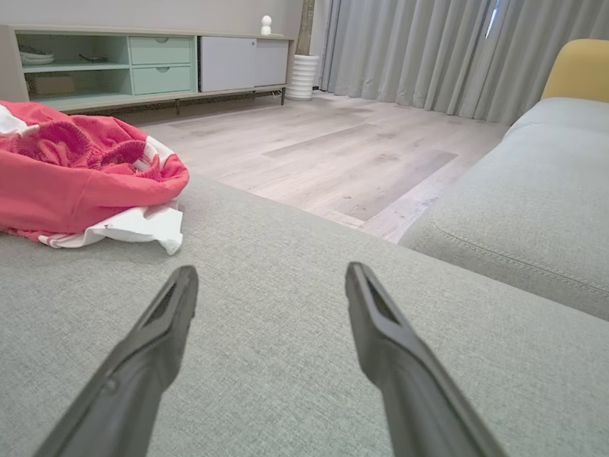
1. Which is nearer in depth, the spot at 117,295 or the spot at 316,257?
spot at 117,295
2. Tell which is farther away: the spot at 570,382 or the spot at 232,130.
spot at 232,130
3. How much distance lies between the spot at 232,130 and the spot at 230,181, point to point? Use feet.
2.8
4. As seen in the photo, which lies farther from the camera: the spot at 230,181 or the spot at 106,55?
spot at 106,55
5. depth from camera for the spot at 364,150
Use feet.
6.9
